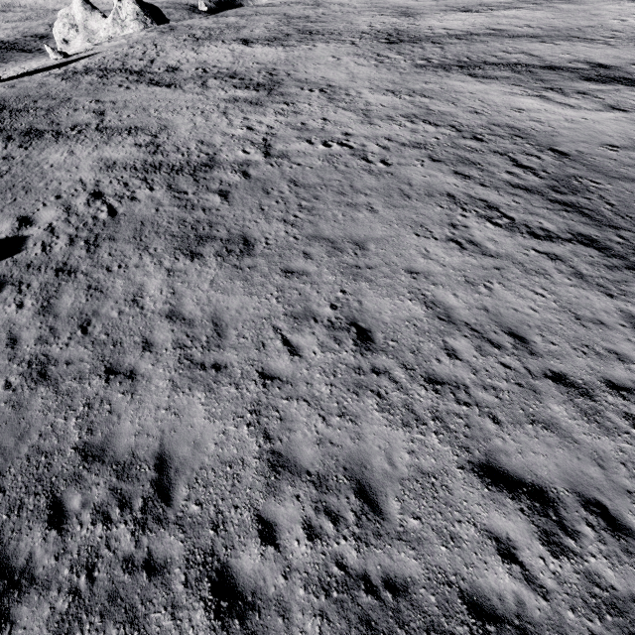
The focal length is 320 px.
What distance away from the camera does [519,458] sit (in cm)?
639

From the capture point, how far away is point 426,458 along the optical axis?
6484mm

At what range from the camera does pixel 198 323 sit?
937 centimetres

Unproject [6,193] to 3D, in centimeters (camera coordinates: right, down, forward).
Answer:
(-1519, -603, 1551)

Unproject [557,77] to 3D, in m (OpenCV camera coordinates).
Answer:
(18.54, -18.54, 24.56)

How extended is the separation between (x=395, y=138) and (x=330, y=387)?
1628cm

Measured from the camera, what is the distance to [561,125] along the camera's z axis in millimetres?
18172

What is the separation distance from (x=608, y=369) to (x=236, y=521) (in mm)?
9088

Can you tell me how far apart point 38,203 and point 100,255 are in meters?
6.40

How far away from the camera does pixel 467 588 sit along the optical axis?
201 inches

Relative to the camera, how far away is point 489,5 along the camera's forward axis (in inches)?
2009

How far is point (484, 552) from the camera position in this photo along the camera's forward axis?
17.7 feet

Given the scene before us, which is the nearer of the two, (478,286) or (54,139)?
(478,286)

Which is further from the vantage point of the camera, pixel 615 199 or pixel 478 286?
pixel 615 199

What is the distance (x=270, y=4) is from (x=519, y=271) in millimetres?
94381

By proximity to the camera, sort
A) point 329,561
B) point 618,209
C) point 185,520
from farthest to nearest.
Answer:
point 618,209 > point 185,520 > point 329,561

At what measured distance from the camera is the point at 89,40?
58.3 m

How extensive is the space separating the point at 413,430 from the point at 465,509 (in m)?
1.65

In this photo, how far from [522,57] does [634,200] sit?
1054 inches

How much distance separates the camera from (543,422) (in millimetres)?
6879

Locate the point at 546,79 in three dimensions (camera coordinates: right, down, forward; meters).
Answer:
(17.54, -18.22, 24.34)

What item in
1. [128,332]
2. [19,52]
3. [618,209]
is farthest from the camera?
[19,52]

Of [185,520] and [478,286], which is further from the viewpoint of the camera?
[478,286]
